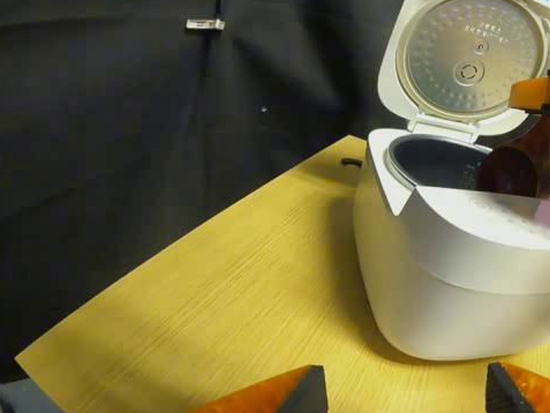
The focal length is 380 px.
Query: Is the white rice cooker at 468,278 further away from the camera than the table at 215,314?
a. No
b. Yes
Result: a
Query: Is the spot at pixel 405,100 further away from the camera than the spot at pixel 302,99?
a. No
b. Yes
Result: a
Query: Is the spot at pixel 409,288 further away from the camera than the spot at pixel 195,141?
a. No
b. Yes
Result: a
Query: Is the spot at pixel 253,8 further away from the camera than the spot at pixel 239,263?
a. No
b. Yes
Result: b
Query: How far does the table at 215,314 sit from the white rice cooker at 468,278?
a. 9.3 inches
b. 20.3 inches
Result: a
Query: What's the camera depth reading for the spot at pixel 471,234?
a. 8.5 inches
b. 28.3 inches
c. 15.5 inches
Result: a
